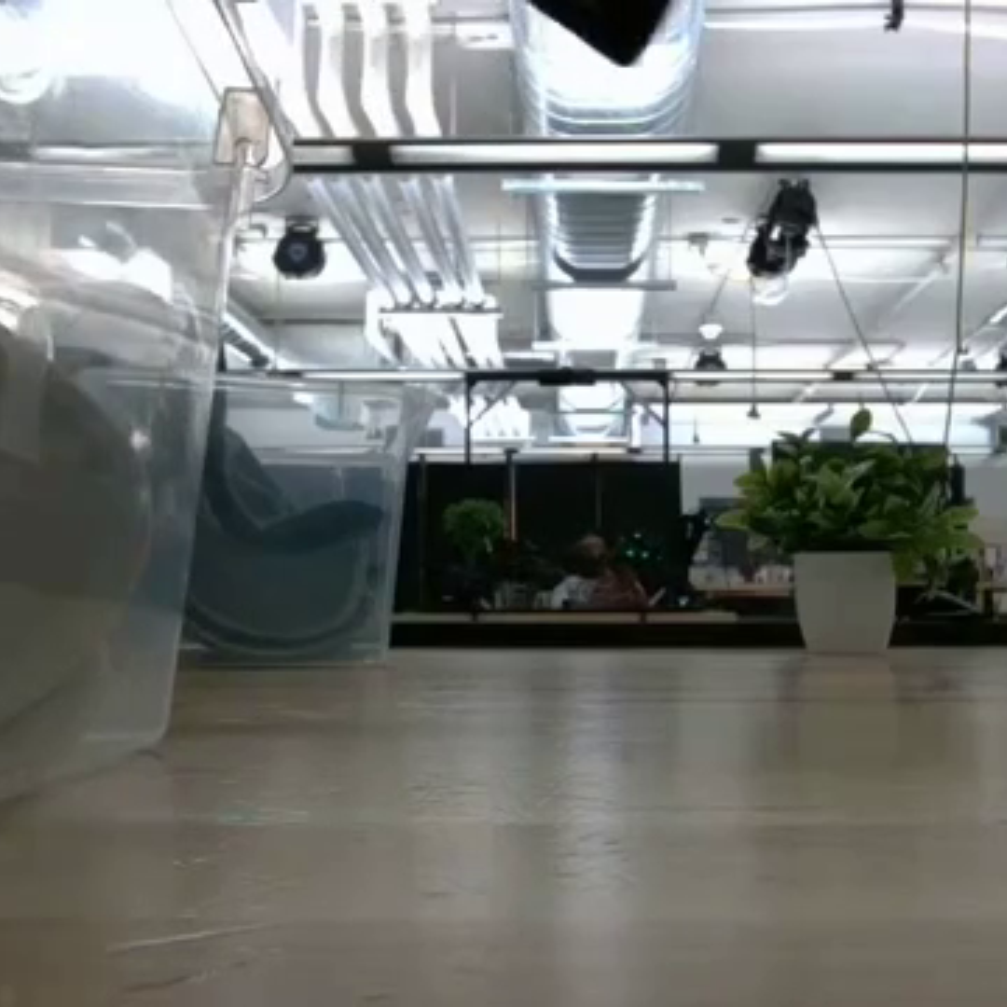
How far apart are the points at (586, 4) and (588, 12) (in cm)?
0.3
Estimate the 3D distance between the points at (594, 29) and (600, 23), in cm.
0.4
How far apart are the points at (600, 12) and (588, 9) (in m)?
0.006
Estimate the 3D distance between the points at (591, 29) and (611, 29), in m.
0.008
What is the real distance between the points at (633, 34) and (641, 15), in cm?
0.8
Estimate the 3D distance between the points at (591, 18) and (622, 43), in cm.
1.7
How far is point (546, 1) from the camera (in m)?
0.335
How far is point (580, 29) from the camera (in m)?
0.337
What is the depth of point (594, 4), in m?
0.338
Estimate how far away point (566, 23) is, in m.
0.338
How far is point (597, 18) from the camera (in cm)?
33.9
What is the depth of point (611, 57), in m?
0.339
